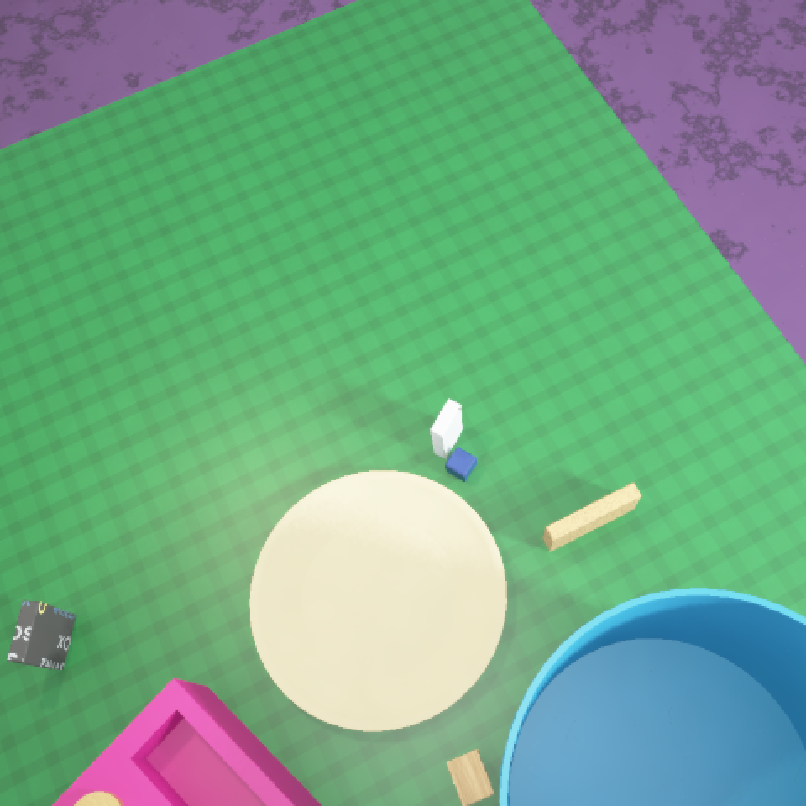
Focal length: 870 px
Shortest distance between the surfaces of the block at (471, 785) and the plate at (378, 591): 32 mm
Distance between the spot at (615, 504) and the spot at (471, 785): 223 mm
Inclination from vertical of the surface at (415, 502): 70 degrees
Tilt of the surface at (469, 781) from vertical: 90 degrees
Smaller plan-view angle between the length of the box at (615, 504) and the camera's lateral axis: 25 degrees
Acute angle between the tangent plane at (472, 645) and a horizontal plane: 22 degrees
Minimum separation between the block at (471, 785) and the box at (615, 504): 155 mm
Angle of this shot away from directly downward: 23 degrees
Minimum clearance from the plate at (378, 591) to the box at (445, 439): 25 mm
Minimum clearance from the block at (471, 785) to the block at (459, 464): 201 mm
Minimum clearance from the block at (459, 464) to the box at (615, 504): 77 mm
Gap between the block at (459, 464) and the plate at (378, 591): 15 mm
